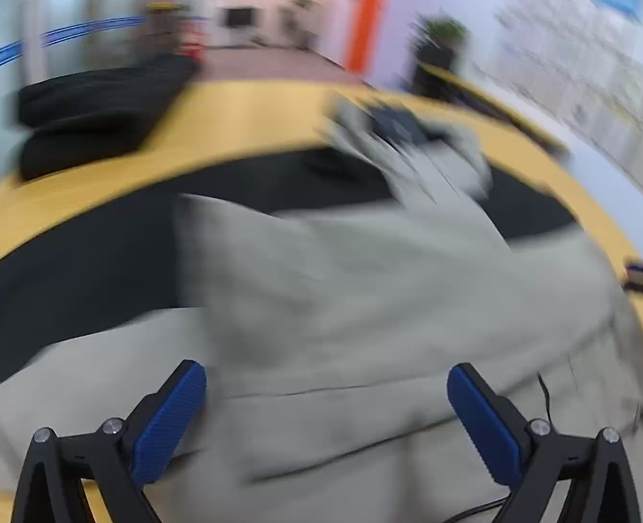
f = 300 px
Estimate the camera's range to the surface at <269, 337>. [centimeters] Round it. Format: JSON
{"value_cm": 15}
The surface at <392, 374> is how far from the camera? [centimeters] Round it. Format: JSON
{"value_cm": 15}
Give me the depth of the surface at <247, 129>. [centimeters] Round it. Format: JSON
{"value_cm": 39}
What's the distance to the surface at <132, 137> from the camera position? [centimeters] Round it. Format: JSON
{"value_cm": 31}
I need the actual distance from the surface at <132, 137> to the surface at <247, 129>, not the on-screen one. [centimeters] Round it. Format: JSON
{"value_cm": 17}
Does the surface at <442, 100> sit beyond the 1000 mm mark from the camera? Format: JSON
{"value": true}
